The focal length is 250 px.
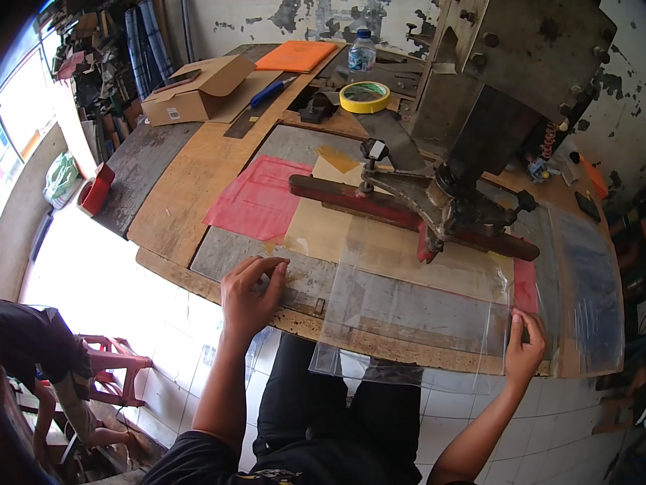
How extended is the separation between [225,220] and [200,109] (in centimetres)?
36.6

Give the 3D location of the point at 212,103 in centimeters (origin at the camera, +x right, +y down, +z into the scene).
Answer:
(-30.9, -37.1, 54.9)

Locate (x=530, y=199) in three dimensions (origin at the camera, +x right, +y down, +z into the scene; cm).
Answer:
(31.1, -6.6, 27.5)

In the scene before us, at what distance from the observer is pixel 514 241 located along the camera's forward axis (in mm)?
351

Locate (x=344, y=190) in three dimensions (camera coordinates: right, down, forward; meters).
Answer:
(0.034, -0.084, 0.393)

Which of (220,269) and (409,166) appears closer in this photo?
(409,166)

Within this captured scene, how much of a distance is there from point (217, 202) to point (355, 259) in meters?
0.288

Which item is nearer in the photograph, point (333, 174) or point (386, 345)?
point (386, 345)

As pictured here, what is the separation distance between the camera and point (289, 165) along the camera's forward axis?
0.500 m

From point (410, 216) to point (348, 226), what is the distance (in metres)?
0.107

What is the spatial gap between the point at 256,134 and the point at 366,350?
0.521 metres

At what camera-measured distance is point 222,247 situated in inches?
16.30

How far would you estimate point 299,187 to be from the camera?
0.410 m

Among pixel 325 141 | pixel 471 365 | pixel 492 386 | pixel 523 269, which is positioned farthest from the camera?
pixel 325 141

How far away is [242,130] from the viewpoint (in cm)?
55.7

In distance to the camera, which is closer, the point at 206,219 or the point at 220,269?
the point at 220,269

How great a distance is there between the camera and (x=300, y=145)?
20.85 inches

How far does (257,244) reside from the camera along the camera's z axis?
0.416m

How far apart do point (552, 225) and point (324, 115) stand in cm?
67.0

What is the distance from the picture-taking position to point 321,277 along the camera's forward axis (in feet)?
1.289

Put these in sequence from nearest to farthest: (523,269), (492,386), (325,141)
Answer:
(492,386) → (523,269) → (325,141)

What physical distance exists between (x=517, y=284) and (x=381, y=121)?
1.335 ft

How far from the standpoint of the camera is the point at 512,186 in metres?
0.489
